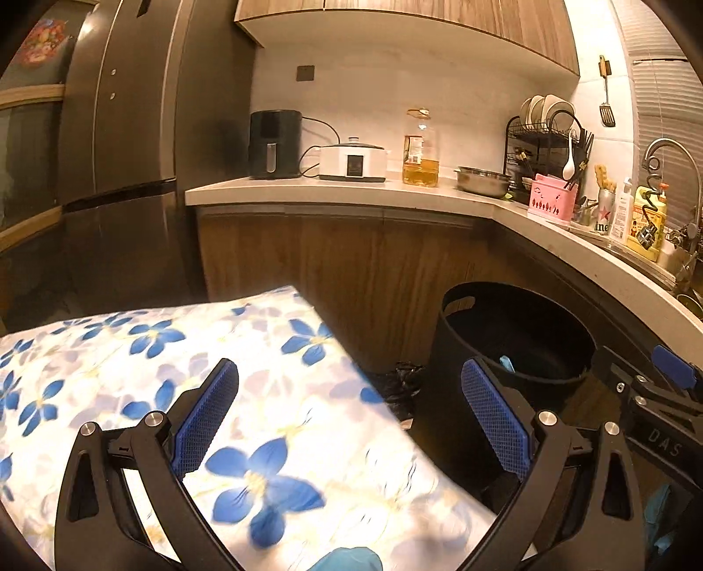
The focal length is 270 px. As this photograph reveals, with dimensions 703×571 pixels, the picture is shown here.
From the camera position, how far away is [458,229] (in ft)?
2.57

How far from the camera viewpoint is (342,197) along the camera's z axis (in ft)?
2.44

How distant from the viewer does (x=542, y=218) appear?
0.64m

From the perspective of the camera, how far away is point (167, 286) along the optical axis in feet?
2.47

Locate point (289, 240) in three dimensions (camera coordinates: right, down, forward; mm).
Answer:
(-186, -147, 817)

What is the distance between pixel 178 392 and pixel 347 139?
123.6 cm

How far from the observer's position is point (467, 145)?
1137 millimetres

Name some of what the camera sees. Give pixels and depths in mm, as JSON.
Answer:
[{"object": "black bag", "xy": [402, 387], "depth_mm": 777}, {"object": "floral table", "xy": [132, 352], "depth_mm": 275}]

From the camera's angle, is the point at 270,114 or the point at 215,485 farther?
the point at 270,114

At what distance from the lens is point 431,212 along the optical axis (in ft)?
2.52

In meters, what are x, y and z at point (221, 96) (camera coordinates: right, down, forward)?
(-0.507, -0.756, 0.788)

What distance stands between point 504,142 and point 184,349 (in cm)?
155.5

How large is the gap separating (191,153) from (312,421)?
0.90 metres

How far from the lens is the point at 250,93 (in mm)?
1025

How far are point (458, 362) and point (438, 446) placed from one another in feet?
0.48

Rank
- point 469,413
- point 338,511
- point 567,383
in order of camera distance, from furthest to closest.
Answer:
point 469,413, point 567,383, point 338,511

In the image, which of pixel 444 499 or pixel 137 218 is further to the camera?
pixel 137 218

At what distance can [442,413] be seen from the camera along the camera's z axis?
293mm
